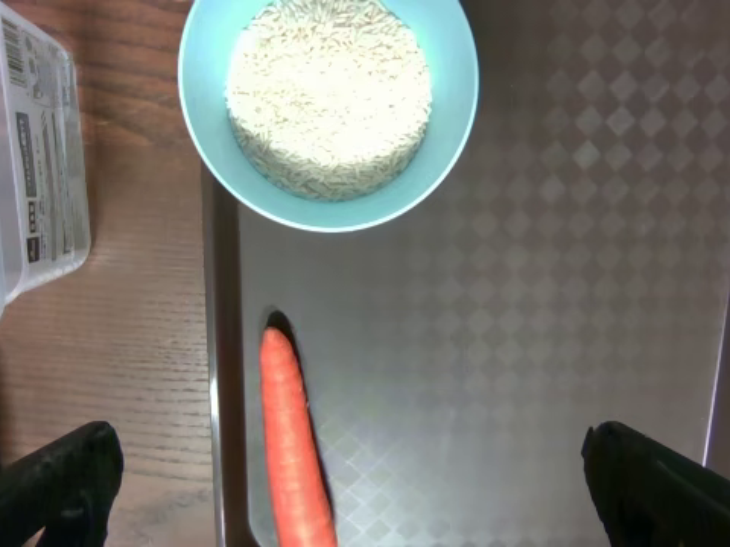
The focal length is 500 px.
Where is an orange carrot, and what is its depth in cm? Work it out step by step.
Pixel: (300, 502)
Edges: (264, 444), (312, 434)
Span in pixels = sqrt((312 - 264)^2 + (444 - 434)^2) = 49 px
Physical span ≈ 2.4 cm
Distance = focal length * physical span / span in pixels = 500 * 2.4 / 49 = 24.5 cm
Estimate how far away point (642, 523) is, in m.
0.082
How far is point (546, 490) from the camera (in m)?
0.287
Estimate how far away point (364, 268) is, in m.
0.258
